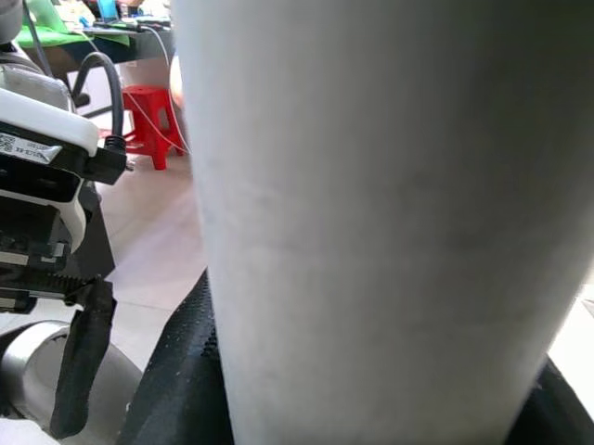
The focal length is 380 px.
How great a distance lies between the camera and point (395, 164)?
4.3 cm

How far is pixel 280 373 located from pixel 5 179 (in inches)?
5.41

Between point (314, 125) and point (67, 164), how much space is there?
13.8cm

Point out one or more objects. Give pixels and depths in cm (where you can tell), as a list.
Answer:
- leg [371,212]: 4.6 cm
- red stool [149,116]

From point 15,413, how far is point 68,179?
0.255 m

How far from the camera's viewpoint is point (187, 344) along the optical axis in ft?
0.210

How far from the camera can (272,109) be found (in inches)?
1.76

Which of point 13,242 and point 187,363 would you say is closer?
point 187,363

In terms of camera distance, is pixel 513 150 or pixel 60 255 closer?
pixel 513 150

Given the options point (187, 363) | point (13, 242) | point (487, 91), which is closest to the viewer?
point (487, 91)

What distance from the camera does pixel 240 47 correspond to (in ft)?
0.143

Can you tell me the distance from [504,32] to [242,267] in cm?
4.2

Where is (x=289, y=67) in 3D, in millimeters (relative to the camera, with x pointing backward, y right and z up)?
(-43, -1, 17)

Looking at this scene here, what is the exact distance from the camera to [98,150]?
156mm

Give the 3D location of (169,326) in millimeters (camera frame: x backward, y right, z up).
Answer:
(-67, -23, -19)

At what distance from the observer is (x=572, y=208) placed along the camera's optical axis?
1.84 inches

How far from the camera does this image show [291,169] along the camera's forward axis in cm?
4.6

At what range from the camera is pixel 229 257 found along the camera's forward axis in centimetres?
5.5
